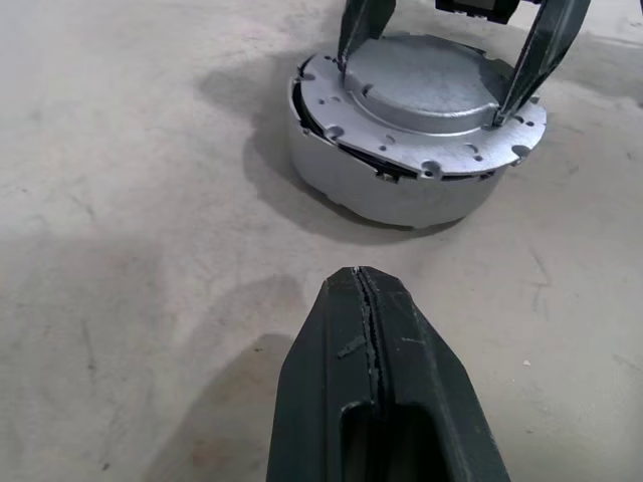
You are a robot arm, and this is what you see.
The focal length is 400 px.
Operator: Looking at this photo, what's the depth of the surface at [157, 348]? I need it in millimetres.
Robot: around 110 millimetres
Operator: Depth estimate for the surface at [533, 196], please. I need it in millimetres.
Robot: around 162 millimetres
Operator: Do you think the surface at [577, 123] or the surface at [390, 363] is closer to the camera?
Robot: the surface at [390, 363]
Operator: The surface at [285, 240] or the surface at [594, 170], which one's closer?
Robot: the surface at [285, 240]
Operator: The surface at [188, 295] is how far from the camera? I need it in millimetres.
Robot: around 121 millimetres
